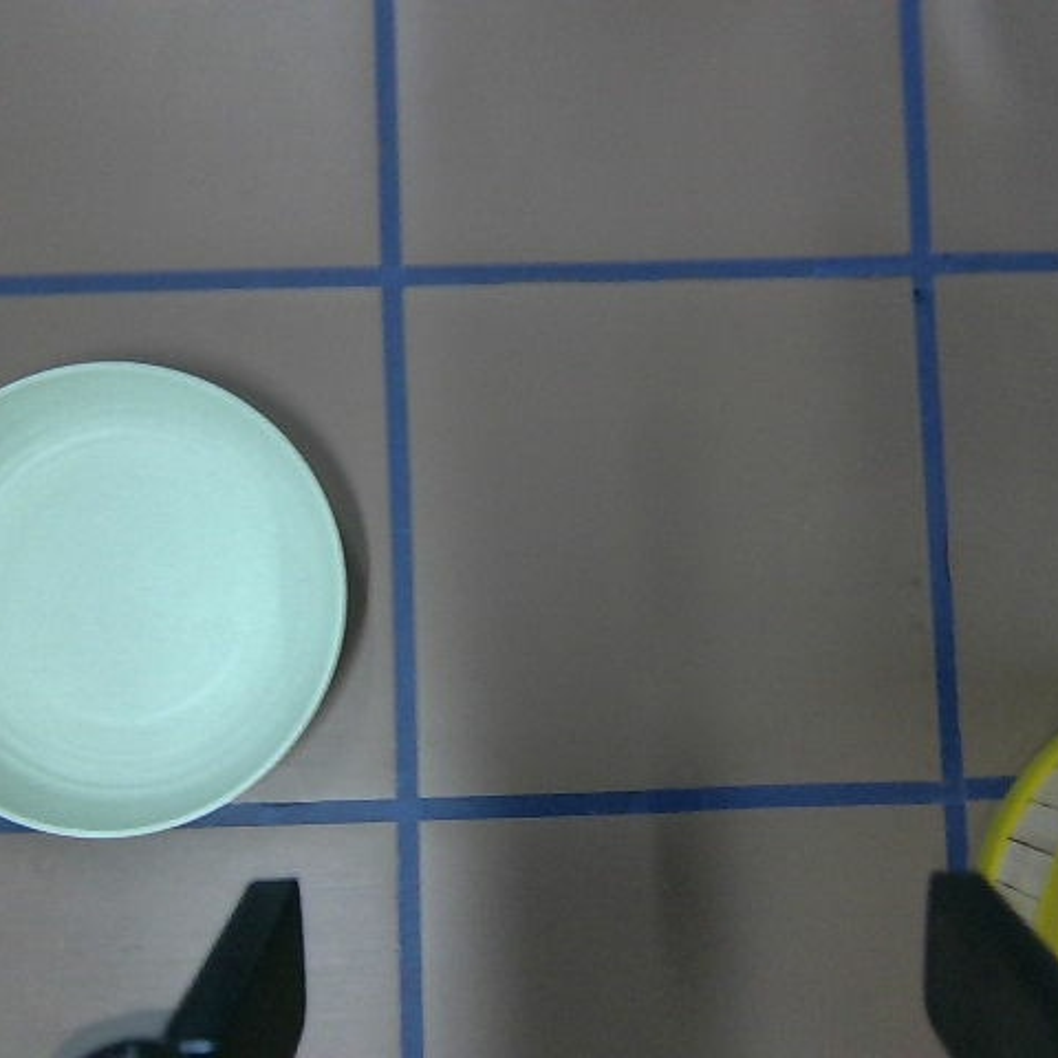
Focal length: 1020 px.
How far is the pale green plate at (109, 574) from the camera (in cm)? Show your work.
True size ≈ 19.9 cm
Edges: (105, 364), (105, 834)
Size in the image = 834 − 364 = 470 px
Depth = focal length × true size / size in the image = 1020 × 19.9 / 470 = 43.2 cm
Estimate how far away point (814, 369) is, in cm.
47.1
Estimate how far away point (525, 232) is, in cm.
47.4
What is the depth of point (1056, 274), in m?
0.477
